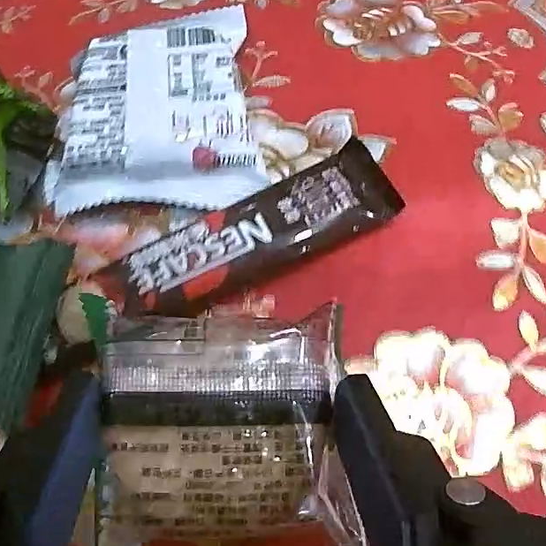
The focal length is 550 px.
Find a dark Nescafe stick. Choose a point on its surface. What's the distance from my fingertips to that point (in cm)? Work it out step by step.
Where the fingertips would meet: pixel (221, 408), depth ≈ 12.9 cm
Dark Nescafe stick: pixel (235, 248), depth ≈ 14.5 cm
Ahead = object depth - fingertip depth = 14.5 - 12.9 = 1.6 cm
Right of the fingertips ≈ 0.4 cm
Down from the fingertips ≈ -3.9 cm
Straight-line distance = √(ahead² + right² + down²) = √(1.6² + 0.4² + (-3.9)²) = 4.2 cm
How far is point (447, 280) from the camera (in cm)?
14.2
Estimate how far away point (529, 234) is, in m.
0.143
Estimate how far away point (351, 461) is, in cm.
9.7
